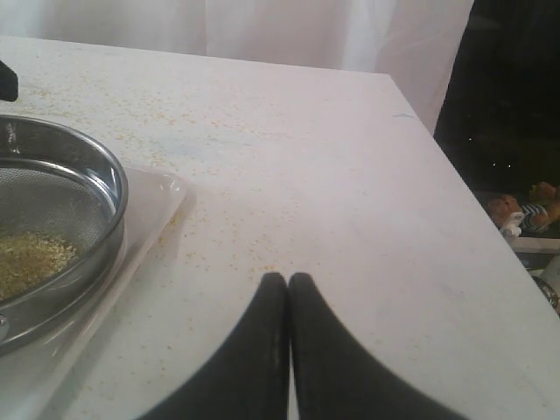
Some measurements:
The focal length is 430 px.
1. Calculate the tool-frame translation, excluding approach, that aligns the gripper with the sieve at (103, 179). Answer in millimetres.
148 mm left / 45 mm down
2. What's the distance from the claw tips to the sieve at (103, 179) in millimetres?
around 295 mm
